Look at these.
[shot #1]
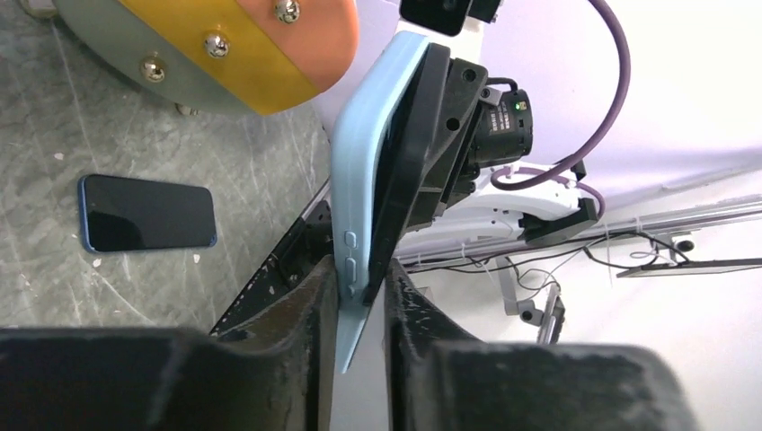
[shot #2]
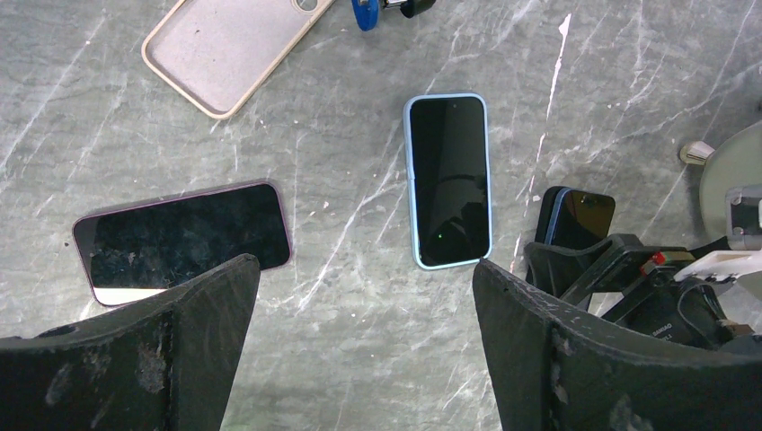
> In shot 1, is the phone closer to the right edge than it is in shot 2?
No
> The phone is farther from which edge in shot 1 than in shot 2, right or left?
Right
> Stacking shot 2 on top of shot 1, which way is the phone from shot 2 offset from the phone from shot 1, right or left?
Right
